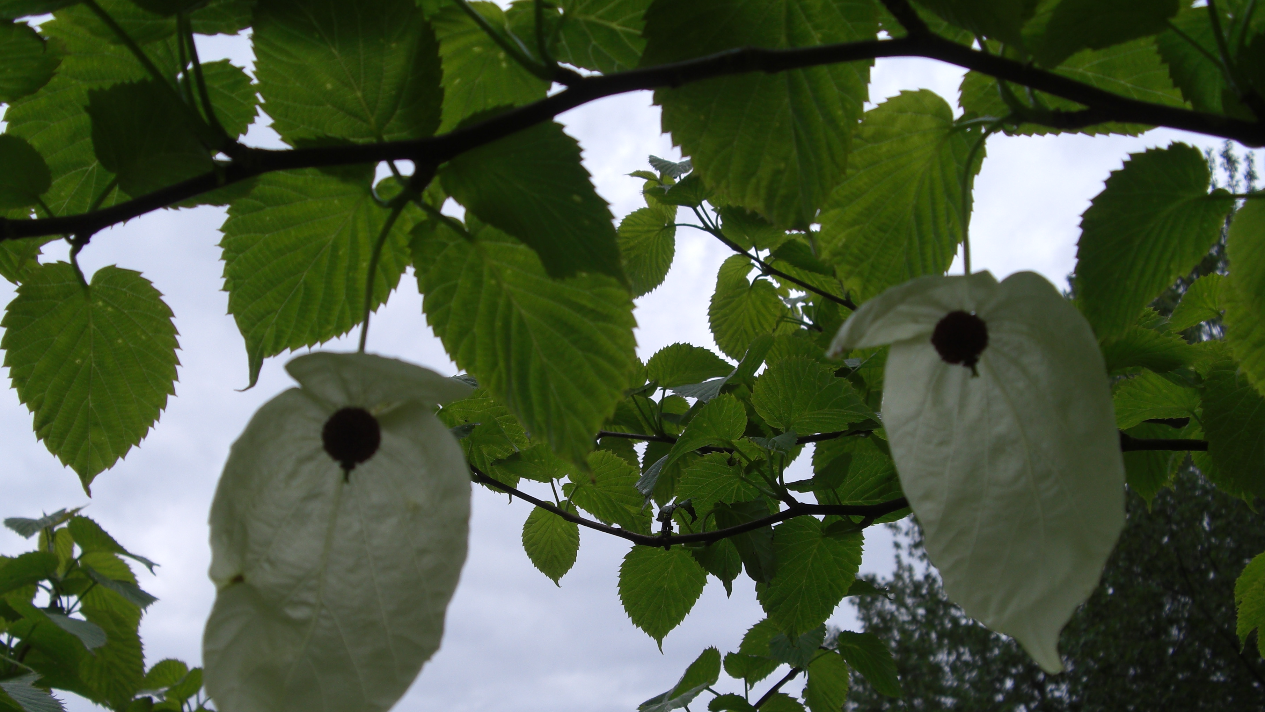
Prompt: Give the depth of pixel column 391, row 597 relative to the camera.
Response: 28.7 centimeters.

Prompt: Need the closer of the green leaf near column 529, row 333 and pixel column 1016, row 445 to the camera.
Response: Pixel column 1016, row 445.

Prompt: From the camera, how far is pixel column 523, row 139?
Response: 32.3 centimeters.

Prompt: Say the depth of the drooping white bract pair near column 333, row 554.
Response: 29.6 centimeters.

